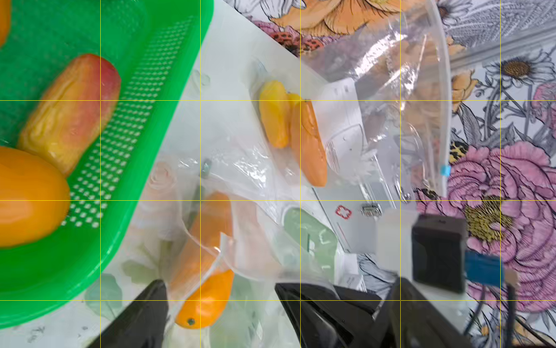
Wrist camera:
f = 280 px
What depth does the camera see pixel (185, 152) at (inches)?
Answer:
about 15.7 inches
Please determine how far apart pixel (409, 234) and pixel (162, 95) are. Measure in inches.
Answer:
about 10.0 inches
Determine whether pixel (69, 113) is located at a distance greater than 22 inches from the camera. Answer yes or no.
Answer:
no
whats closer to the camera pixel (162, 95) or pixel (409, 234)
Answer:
pixel (409, 234)
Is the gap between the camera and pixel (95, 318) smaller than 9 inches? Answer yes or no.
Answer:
no
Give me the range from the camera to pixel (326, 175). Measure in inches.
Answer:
about 20.1 inches
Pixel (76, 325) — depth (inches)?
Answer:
about 11.3 inches
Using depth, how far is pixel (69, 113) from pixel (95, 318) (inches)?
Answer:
about 7.5 inches
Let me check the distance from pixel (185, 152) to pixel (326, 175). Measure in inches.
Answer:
about 9.7 inches
